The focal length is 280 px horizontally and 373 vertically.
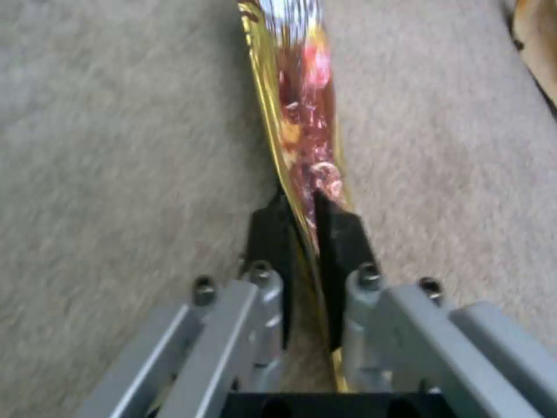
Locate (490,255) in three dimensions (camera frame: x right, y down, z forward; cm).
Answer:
(17.2, 2.8, 22.6)

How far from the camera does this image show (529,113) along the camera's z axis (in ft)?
1.152

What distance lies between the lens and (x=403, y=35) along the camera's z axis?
24.2cm

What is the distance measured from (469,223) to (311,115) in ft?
0.530

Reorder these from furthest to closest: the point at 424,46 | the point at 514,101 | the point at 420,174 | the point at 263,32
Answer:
the point at 514,101, the point at 424,46, the point at 420,174, the point at 263,32

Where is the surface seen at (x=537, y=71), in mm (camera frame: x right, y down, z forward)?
(374, -149, 405)

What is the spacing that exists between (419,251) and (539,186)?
239 millimetres

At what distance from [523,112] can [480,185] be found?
16.9 cm

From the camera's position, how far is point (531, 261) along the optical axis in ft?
0.850

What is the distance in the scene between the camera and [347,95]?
0.185 metres

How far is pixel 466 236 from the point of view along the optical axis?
0.707ft

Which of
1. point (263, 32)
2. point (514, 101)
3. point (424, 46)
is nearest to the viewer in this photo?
point (263, 32)

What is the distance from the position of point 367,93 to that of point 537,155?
0.278 metres

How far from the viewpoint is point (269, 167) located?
14.1cm

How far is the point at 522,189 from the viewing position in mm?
288

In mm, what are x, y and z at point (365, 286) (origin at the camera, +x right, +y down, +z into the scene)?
(28, 19, 90)

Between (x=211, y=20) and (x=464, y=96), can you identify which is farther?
(x=464, y=96)

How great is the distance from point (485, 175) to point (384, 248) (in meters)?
0.156

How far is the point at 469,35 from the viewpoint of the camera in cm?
31.4

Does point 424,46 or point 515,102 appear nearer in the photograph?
point 424,46

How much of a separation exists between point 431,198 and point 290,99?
0.419 feet

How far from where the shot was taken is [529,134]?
0.334m

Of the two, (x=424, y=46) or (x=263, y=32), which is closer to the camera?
(x=263, y=32)
